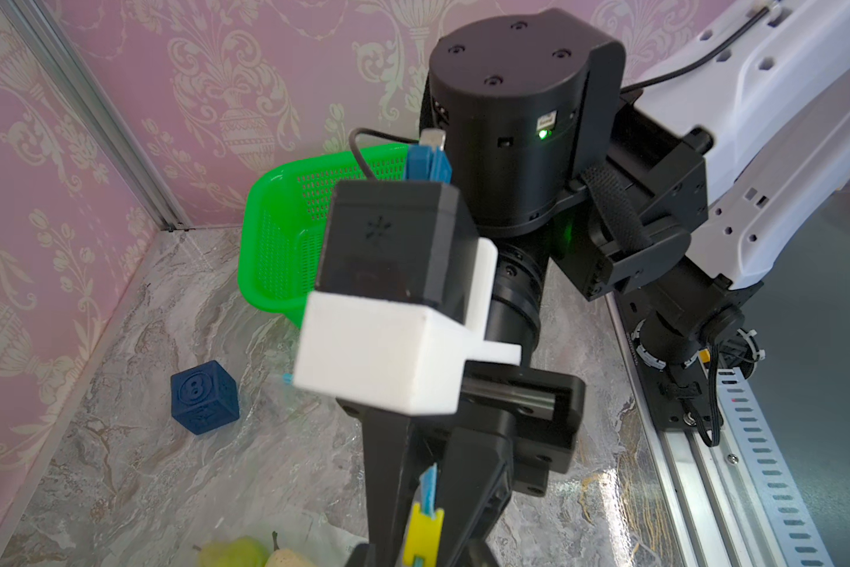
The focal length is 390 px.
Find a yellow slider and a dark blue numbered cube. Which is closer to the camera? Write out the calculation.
Yellow slider: pixel (424, 538), depth: about 12.8 cm
Dark blue numbered cube: pixel (204, 398), depth: about 44.7 cm
Compare the depths: 12.8 < 44.7
Answer: yellow slider
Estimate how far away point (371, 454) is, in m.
0.147
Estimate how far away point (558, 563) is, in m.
0.379
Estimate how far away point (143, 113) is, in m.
0.596
